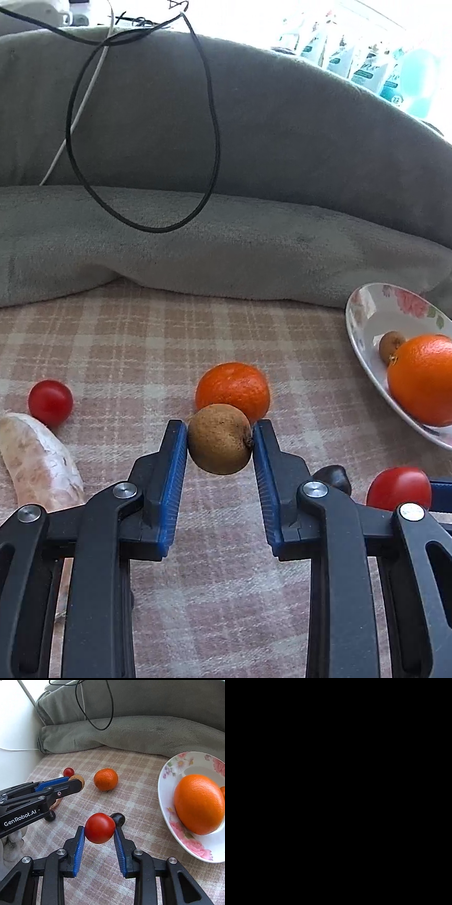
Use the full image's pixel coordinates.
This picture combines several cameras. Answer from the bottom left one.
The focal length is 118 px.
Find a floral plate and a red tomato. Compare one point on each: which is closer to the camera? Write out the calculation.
Floral plate: pixel (183, 764), depth ≈ 14.9 cm
Red tomato: pixel (100, 828), depth ≈ 10.8 cm
Comparison: 10.8 < 14.9
Closer to the camera: red tomato
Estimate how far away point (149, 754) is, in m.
0.219
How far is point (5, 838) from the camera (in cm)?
11.1
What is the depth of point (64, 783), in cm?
14.4
